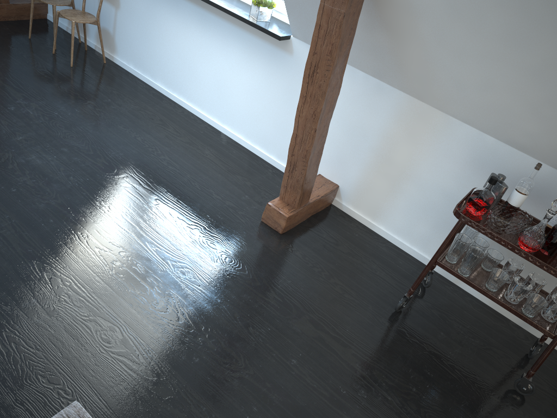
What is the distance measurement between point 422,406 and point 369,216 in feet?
4.53

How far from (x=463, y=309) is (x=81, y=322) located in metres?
2.16

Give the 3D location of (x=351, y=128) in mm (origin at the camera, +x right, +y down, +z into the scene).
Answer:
(485, -532, 3201)

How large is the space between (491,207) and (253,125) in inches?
74.5

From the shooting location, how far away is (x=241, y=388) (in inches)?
83.5

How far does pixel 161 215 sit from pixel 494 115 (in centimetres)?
195

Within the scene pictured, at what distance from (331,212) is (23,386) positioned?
7.07 feet

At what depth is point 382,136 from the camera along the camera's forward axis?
10.1 ft

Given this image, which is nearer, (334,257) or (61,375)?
(61,375)

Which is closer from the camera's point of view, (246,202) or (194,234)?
(194,234)

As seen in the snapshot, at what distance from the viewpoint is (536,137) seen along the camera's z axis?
244cm

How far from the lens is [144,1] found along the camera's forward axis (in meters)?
3.97

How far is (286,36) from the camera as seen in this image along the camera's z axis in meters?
3.20

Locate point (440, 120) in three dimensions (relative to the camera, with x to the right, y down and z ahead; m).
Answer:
(0.95, -0.52, 2.82)

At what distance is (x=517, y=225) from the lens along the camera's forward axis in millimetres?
2283

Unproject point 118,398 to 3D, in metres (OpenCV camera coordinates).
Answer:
(-0.65, 0.76, 1.94)

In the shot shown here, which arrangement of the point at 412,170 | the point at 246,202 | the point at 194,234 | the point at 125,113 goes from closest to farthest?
the point at 194,234
the point at 412,170
the point at 246,202
the point at 125,113

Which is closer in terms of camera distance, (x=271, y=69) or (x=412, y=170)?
(x=412, y=170)

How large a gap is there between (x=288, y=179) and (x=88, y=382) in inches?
62.3

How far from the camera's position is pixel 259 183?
3.47 metres

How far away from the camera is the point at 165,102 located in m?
4.09

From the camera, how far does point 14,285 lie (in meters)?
2.24

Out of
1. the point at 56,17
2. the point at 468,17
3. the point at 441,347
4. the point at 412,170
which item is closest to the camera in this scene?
the point at 468,17
